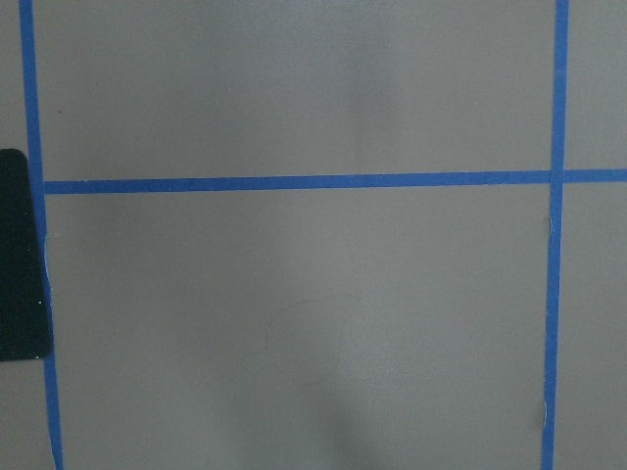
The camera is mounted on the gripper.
From the viewpoint of this photo, the spot at (34, 174) is 0.344 metres away.
The picture puts the spot at (528, 16) at a depth of 0.337 metres.
The distance of the spot at (528, 16) from the spot at (34, 174) is about 0.392 metres.
